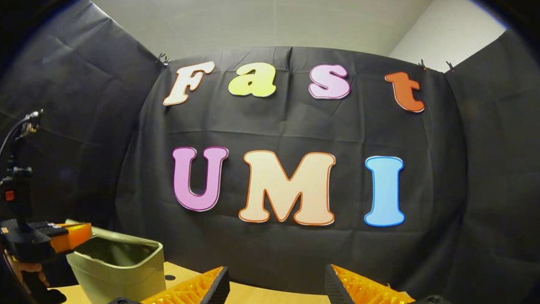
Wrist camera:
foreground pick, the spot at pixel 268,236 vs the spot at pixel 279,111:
the spot at pixel 268,236
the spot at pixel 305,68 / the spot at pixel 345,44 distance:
229.1 cm
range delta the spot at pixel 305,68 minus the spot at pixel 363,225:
31.8 cm
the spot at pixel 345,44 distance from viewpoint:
247.2 cm
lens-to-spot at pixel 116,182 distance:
88.4 cm
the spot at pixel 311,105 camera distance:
86.7 cm
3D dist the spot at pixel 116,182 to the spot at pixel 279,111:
101.7 cm
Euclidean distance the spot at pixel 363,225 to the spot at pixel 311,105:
62.5 cm
